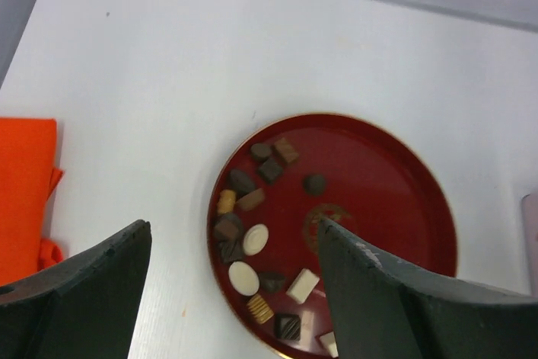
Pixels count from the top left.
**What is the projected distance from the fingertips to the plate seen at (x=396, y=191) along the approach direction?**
Roughly 18.2 centimetres

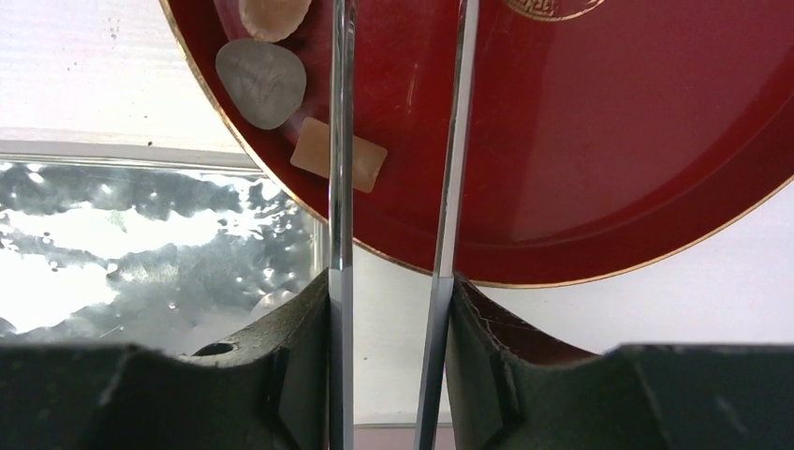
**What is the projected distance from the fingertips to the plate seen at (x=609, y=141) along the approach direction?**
Roughly 7.2 centimetres

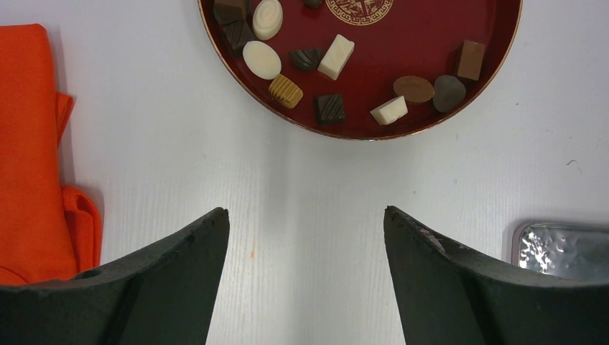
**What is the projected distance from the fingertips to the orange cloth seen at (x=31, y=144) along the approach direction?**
Roughly 10.7 centimetres

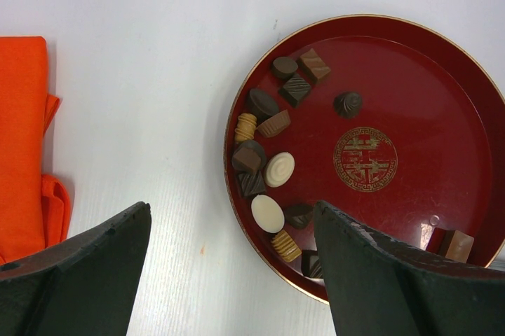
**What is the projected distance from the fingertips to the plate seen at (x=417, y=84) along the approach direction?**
Roughly 20.3 centimetres

